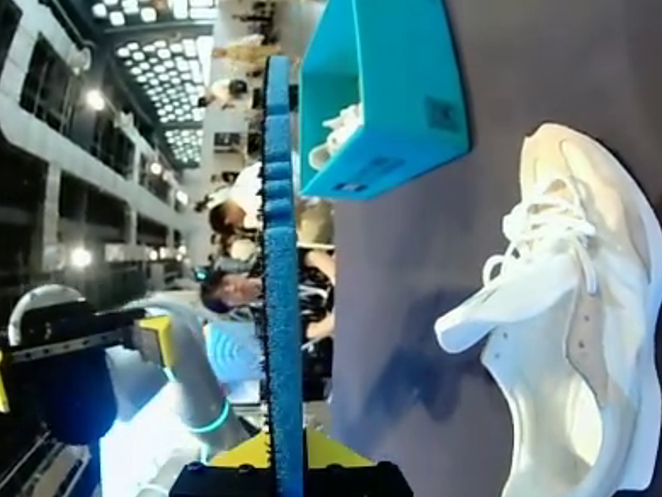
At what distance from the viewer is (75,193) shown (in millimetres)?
5900

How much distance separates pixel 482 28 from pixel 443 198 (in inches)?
9.43

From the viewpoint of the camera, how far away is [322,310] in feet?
5.366

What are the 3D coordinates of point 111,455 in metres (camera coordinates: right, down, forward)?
(-1.178, 1.093, 1.425)

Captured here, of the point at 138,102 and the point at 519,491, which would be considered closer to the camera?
the point at 519,491

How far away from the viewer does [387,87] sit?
37.8 centimetres

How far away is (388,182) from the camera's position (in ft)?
1.923

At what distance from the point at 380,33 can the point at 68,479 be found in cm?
773.7

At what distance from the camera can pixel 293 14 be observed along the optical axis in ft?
17.269

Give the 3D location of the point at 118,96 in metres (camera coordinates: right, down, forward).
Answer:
(-4.800, -3.786, 6.804)

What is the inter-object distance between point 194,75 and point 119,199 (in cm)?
322.0

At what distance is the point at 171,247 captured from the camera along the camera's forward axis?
7230 millimetres

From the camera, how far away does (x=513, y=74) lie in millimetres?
321

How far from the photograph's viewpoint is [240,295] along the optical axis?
1481 millimetres

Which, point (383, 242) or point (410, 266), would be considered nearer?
point (410, 266)

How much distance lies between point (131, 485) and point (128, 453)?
0.192 m
